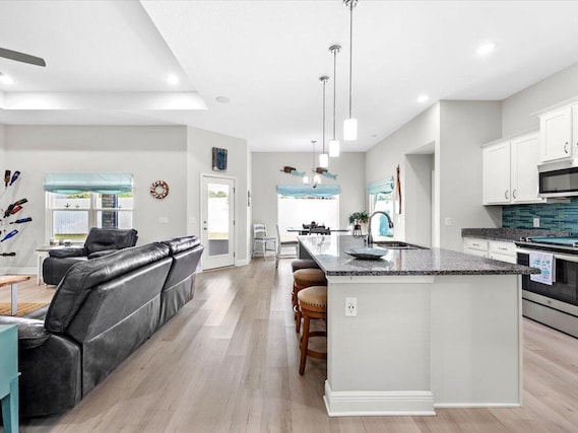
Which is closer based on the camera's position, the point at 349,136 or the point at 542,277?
the point at 349,136

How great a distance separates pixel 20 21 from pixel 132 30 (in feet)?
3.56

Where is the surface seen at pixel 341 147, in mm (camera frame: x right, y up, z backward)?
(1306, 1725, -7753)

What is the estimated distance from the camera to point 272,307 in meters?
3.78

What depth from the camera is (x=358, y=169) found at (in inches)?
329

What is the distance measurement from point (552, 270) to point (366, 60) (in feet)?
9.27

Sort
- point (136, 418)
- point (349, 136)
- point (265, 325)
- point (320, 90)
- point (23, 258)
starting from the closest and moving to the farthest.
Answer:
point (136, 418)
point (349, 136)
point (265, 325)
point (320, 90)
point (23, 258)

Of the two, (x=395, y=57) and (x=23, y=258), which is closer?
(x=395, y=57)

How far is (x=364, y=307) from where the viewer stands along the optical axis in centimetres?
185

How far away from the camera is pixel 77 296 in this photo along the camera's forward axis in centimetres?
171

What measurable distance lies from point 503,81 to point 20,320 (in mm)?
5283

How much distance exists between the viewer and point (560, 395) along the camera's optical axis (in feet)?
6.69

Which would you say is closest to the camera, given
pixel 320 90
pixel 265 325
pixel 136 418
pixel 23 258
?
pixel 136 418

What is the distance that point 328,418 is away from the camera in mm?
1781

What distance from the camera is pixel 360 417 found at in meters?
1.81

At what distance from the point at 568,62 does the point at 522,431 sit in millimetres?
3775

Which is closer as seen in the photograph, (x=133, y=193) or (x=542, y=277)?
(x=542, y=277)

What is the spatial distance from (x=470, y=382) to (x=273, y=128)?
5.10 meters

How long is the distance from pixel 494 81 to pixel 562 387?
340 centimetres

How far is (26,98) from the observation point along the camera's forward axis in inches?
191

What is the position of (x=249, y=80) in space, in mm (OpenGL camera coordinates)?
(-505, 1713, -3860)

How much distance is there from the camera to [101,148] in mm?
5707

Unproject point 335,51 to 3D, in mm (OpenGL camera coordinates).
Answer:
(468, 1676, -3140)
